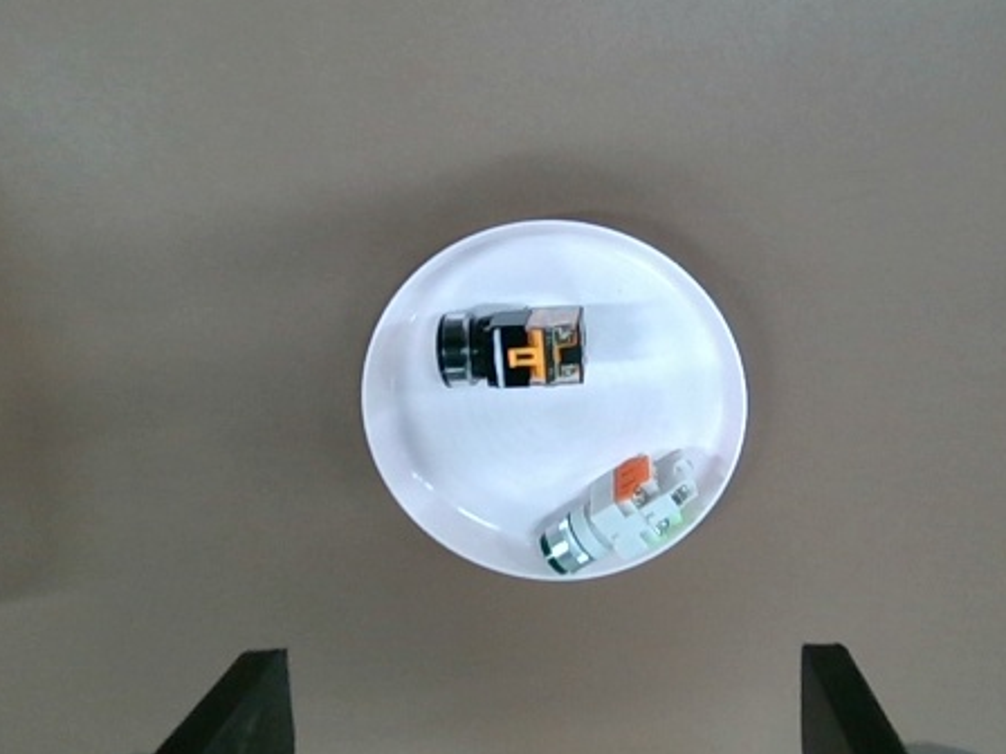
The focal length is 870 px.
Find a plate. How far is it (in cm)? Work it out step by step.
Pixel: (486, 465)
Endpoints: (362, 400), (746, 400)
Size in pixels = 746 - 362 = 384 px
Real size ≈ 18.5 cm
Distance from the camera = focal length × real size / size in pixels = 870 × 18.5 / 384 = 41.9 cm
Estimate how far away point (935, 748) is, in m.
0.490
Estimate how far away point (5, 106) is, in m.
0.395
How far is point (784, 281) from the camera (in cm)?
41.3
